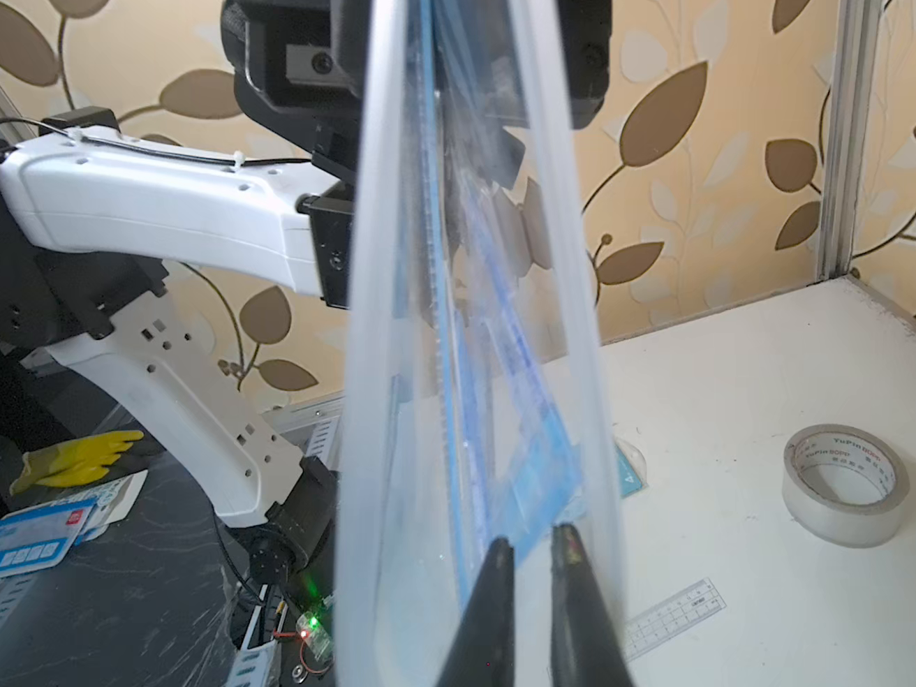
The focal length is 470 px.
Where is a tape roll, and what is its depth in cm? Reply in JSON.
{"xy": [850, 509], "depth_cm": 40.1}
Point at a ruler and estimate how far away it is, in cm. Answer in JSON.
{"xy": [697, 602], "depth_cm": 41.1}
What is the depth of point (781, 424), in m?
0.539
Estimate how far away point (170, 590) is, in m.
0.550
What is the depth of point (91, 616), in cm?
55.0
